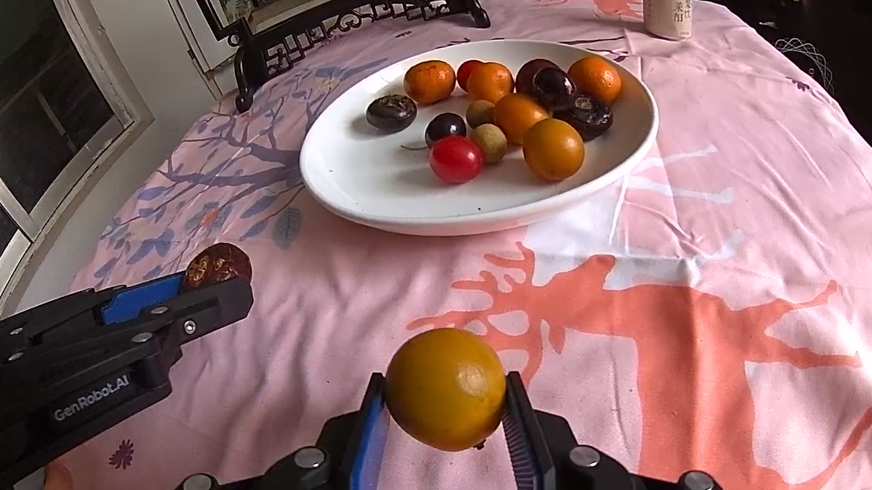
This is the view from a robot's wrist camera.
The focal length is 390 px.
> What does the small orange @ (447, 389) measure across? Give it in mm.
35
> Depth estimate for the small orange @ (447, 389), please. Give it in mm.
102
